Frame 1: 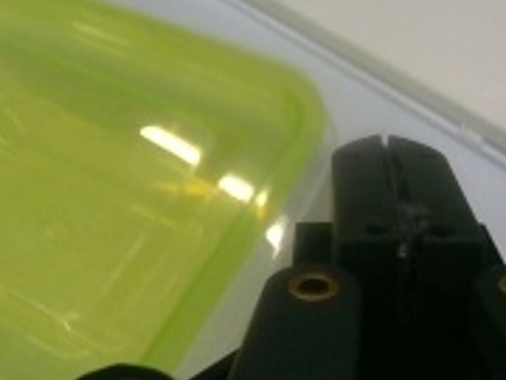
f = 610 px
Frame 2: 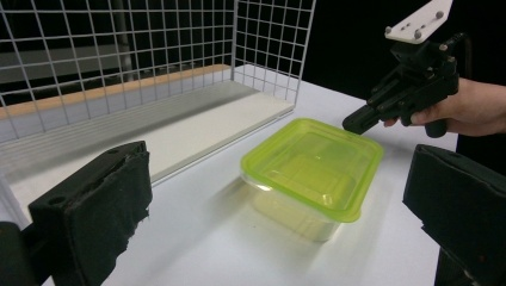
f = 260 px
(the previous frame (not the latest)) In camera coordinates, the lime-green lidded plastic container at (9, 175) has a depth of 215 millimeters.
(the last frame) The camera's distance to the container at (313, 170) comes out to 299 millimeters.
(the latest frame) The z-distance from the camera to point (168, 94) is 441 millimeters.
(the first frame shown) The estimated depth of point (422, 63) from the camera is 214 millimeters.
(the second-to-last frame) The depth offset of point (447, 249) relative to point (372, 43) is -146 millimeters.
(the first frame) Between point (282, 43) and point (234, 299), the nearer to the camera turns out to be point (234, 299).
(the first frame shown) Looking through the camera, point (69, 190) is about 211 millimeters away.
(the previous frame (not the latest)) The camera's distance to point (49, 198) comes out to 209 millimeters.
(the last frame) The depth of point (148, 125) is 349 millimeters.
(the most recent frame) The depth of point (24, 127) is 320 millimeters.
